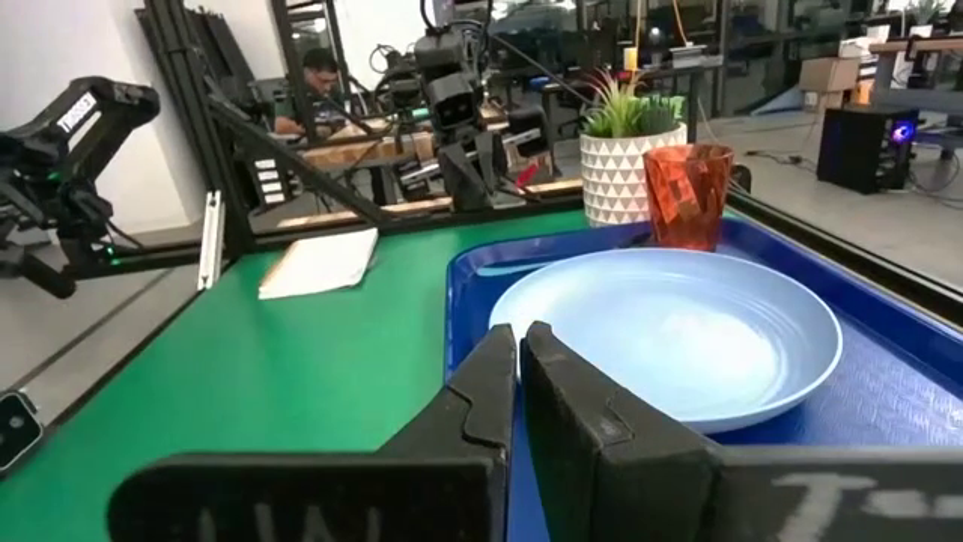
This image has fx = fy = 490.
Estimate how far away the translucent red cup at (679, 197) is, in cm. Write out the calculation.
Real size ≈ 7.4 cm
Endpoints: (649, 197), (724, 197)
Apparent size = 724 - 649 = 75 px
Distance = focal length * real size / apparent size = 490 * 7.4 / 75 = 48.3 cm
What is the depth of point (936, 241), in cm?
223.9
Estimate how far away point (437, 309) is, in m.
0.51
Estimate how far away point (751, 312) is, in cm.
40.3
